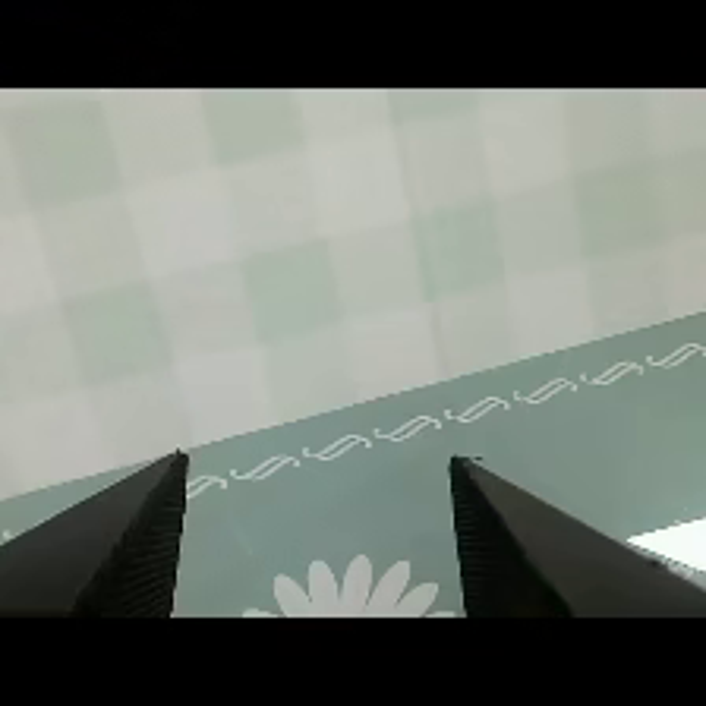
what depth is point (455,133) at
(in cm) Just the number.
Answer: 32.8
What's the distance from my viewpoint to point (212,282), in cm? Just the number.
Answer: 32.7
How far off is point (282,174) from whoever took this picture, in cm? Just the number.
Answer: 32.1
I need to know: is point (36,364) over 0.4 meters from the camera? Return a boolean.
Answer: false
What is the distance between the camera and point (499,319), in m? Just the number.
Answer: 0.349
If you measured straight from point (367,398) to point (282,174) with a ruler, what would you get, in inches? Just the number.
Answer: 4.2
